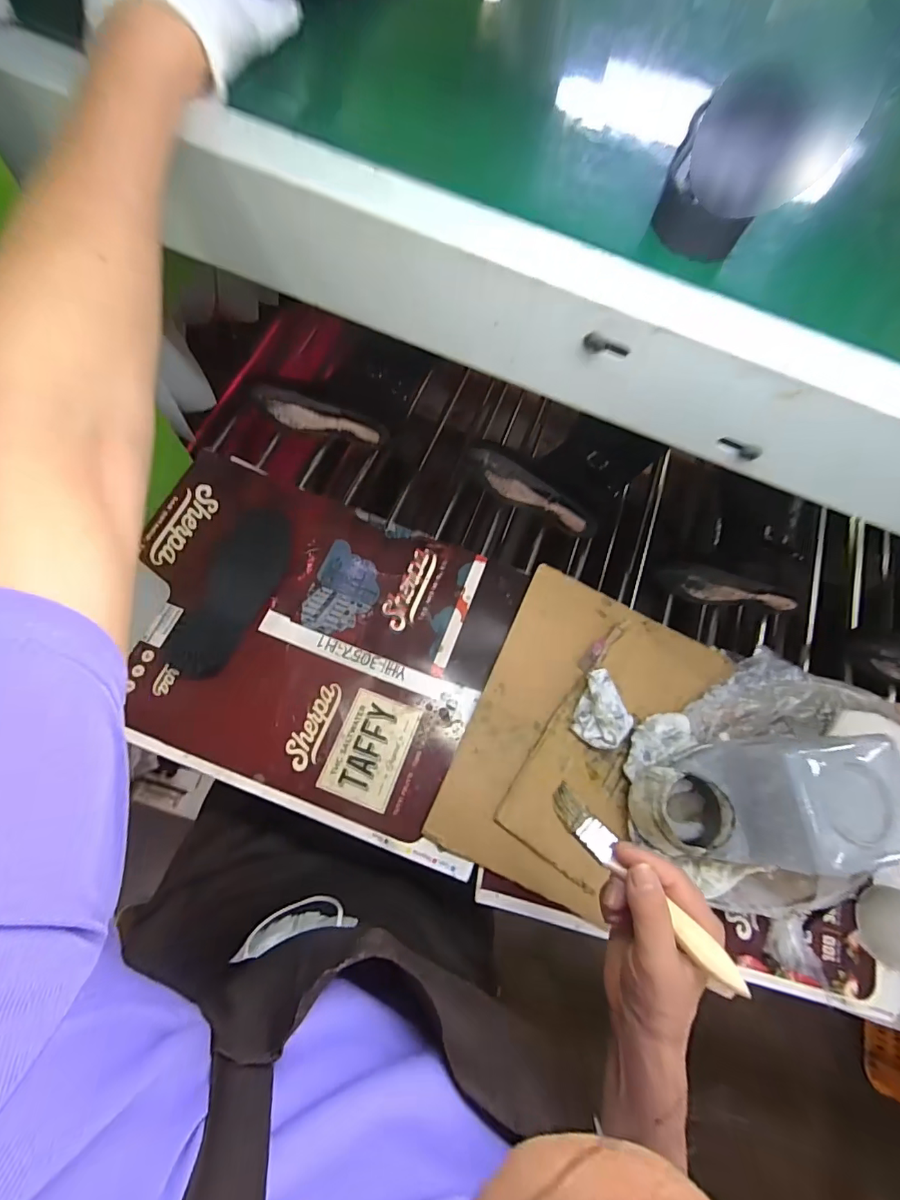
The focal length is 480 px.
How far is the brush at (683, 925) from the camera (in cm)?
31.9
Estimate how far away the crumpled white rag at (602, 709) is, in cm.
49.2
